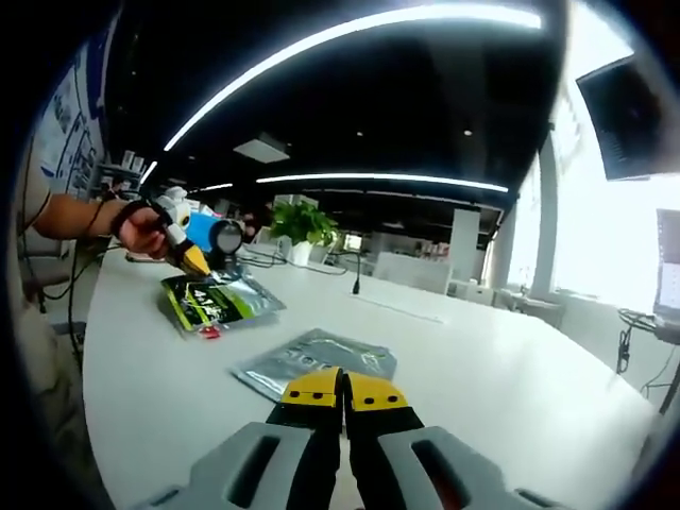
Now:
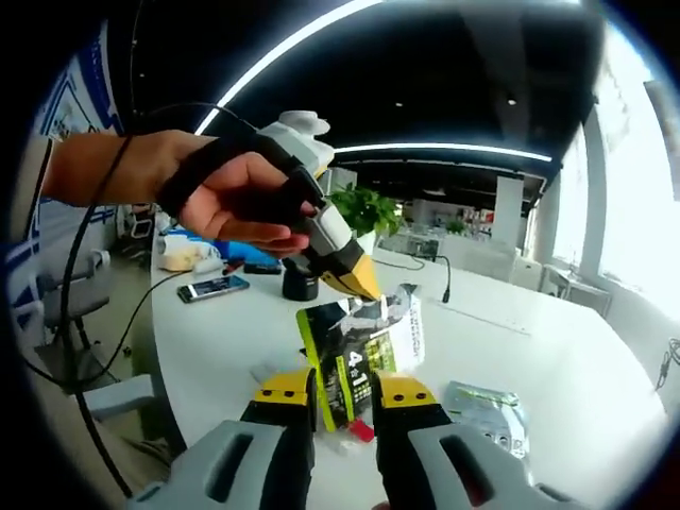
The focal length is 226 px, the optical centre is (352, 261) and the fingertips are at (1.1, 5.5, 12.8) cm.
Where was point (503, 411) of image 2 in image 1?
[363, 356]
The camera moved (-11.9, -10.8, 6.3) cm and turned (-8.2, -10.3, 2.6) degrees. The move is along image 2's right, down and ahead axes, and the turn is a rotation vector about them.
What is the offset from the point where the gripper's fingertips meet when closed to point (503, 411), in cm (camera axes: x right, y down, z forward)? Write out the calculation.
In image 1: (363, 356)
Lens distortion: too large to triangulate
Depth: about 17.5 cm
Right of the camera: about 17.7 cm
Down from the camera: about 17.7 cm
From the fingertips = (right, down, depth) - fingertips = (17.7, 17.7, 17.5) - (1.1, 5.5, 12.8) = (16.6, 12.2, 4.7) cm
Would the fingertips close on that exact spot? no
